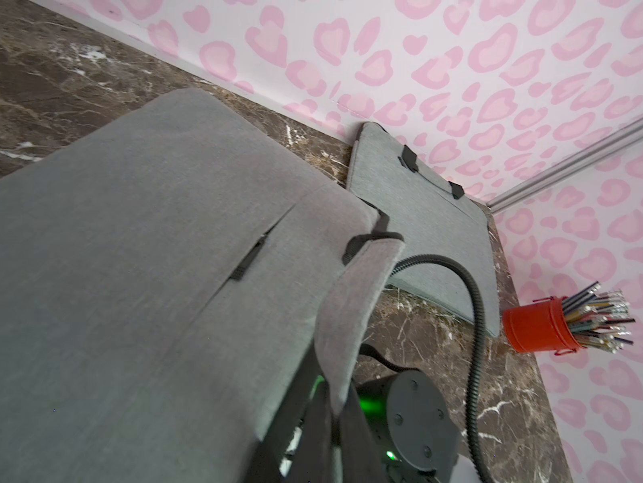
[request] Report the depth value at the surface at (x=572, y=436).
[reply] 57.5 centimetres.
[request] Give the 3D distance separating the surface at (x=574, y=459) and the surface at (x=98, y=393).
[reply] 87.8 centimetres.
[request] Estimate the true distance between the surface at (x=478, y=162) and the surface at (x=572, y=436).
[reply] 61.9 centimetres.
